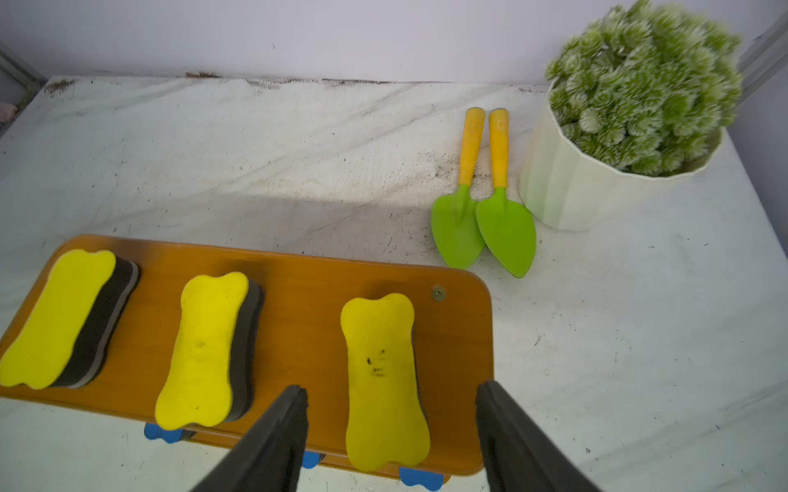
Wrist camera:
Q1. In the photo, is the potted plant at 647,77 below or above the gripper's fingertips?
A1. Above.

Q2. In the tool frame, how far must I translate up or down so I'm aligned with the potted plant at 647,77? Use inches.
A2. 3.8 in up.

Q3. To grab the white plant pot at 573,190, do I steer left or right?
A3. Right.

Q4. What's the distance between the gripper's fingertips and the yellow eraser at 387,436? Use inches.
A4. Approximately 1.6 in.

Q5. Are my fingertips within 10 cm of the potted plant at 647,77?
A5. No.

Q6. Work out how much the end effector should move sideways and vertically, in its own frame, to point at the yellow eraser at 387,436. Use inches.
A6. 0.1 in to the left / 1.5 in down.

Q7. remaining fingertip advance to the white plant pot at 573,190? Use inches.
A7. Approximately 7.4 in.

